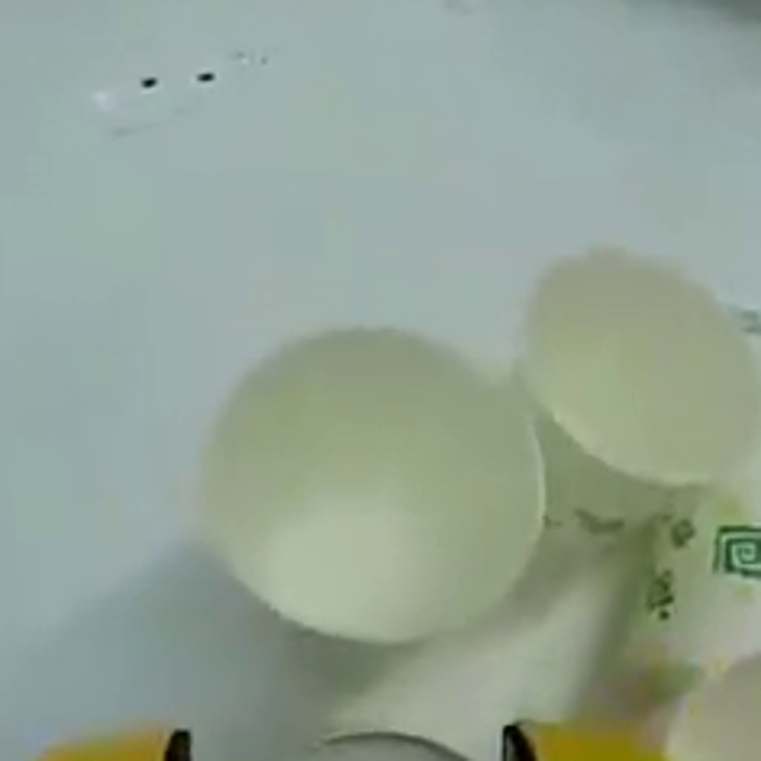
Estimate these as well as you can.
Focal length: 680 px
**How wide does the paper cup at (372, 494) measure? Report lengths in mm. Digits only.**
74

